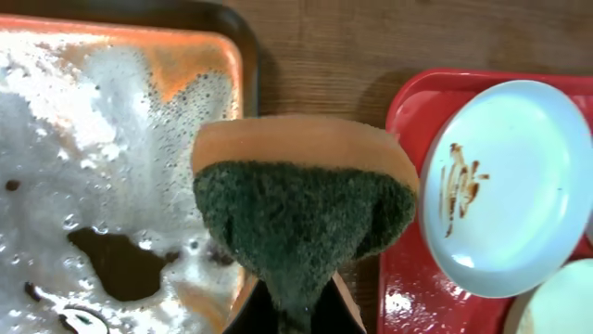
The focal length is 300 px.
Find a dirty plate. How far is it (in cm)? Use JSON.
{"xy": [507, 195], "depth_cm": 27.2}
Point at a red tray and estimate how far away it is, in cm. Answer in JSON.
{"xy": [424, 305], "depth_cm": 26.4}
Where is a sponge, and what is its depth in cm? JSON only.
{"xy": [306, 184], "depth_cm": 6.9}
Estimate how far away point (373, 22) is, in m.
0.227
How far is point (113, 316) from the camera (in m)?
0.192
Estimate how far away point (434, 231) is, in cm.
25.5
